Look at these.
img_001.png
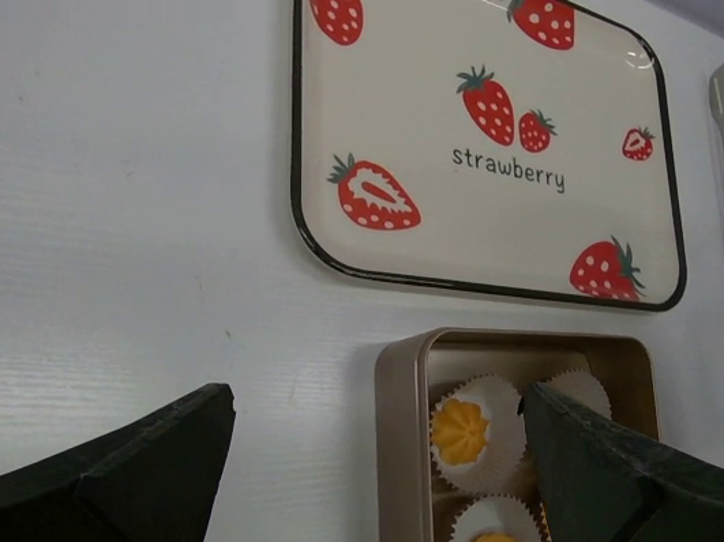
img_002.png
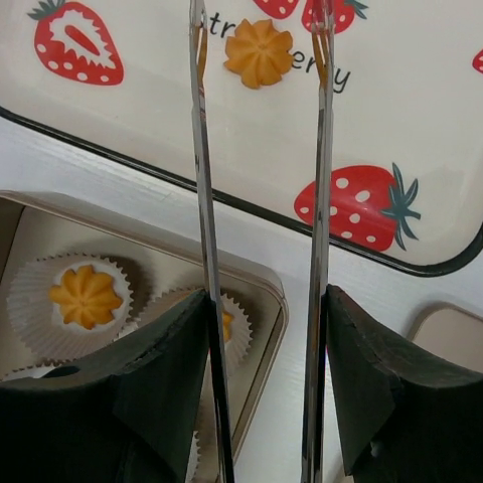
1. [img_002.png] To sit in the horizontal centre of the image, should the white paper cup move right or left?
Right
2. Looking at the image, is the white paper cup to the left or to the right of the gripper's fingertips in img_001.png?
Right
